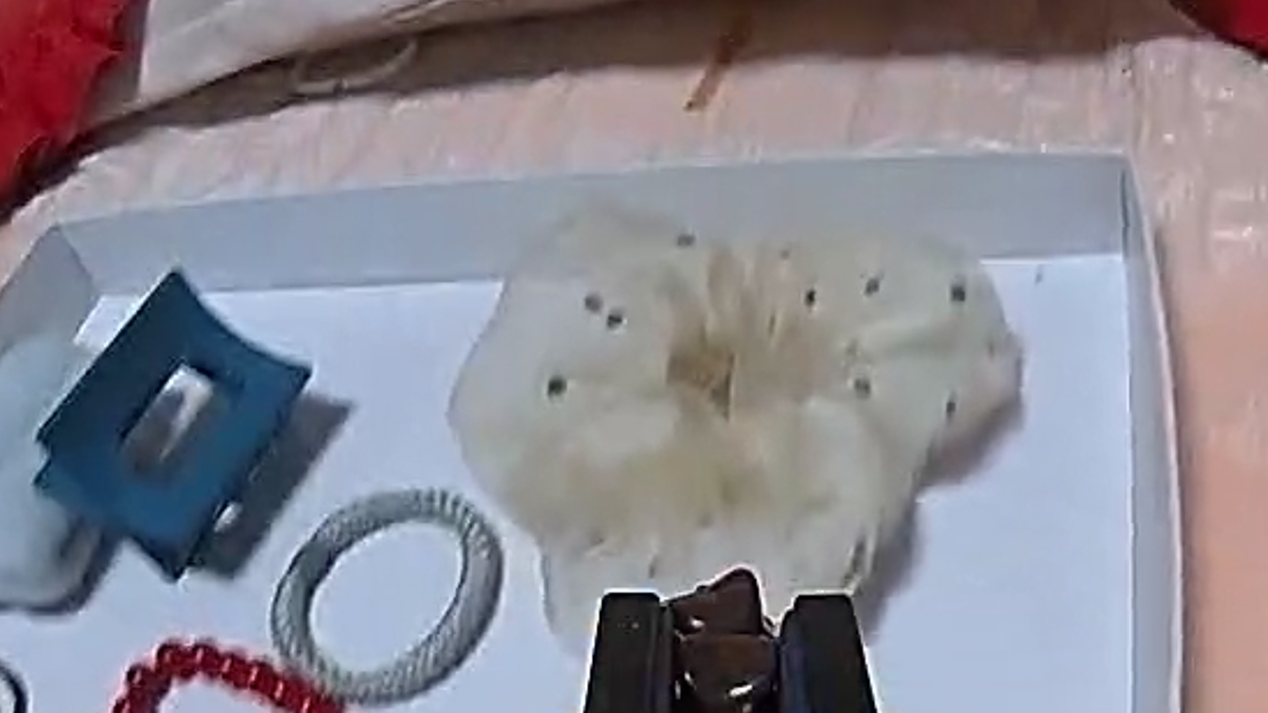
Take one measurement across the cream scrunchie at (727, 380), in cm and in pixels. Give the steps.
Real size ~ 12.6 cm
Opposite edges: (450, 417), (1003, 417)
Apparent size = 1003 - 450 = 553 px
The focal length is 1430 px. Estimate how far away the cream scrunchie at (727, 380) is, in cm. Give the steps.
Depth = focal length * real size / apparent size = 1430 * 12.6 / 553 = 32.6 cm
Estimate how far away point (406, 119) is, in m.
0.50
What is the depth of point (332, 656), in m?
0.32
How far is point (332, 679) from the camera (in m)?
0.31
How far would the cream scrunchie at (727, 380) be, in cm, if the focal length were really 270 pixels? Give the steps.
Depth = focal length * real size / apparent size = 270 * 12.6 / 553 = 6.2 cm
